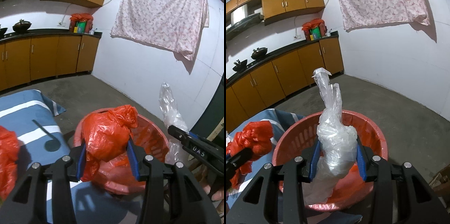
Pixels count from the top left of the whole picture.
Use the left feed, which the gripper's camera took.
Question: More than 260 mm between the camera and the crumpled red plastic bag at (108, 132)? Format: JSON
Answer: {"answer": false}

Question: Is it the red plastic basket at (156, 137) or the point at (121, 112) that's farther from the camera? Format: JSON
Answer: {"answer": "red plastic basket at (156, 137)"}

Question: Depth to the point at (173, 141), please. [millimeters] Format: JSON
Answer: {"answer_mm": 169}

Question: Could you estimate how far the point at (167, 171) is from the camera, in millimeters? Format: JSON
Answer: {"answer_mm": 65}

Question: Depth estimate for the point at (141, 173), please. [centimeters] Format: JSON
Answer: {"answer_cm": 6.5}

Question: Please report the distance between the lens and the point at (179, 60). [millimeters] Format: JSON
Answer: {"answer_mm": 904}

